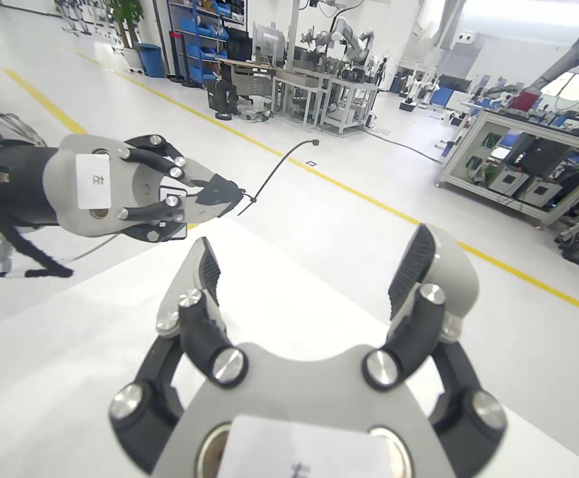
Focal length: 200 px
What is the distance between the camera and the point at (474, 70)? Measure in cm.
488.0 cm.
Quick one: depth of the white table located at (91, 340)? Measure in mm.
Looks like 300 mm.
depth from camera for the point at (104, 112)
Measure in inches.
Estimated at 103.0 in.
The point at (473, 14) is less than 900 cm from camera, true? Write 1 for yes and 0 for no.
1
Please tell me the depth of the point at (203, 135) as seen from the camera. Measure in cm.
267.0 cm.
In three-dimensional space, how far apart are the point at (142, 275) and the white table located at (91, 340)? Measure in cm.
Straight line: 11.7 cm.
